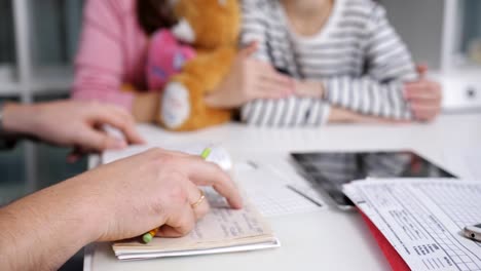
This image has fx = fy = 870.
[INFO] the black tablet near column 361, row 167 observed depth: 1.058 metres.
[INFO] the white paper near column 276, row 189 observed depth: 0.994 metres.
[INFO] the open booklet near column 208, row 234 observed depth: 0.861 metres.
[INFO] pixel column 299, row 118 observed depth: 1.342 metres.
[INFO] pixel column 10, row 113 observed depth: 1.237 metres.
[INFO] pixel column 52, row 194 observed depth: 0.825 metres.
